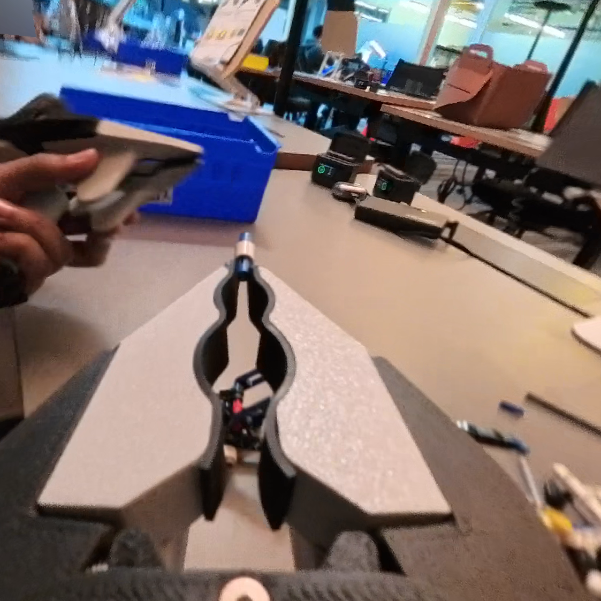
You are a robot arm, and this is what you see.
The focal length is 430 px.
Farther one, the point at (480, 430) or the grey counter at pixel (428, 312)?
The grey counter at pixel (428, 312).

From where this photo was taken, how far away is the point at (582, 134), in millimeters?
495mm.

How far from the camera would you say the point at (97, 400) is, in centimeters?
7.8cm.

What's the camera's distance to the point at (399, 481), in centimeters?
7.0cm.

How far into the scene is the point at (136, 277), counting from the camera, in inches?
15.2in.

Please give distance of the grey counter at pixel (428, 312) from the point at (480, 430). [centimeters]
17.3cm.

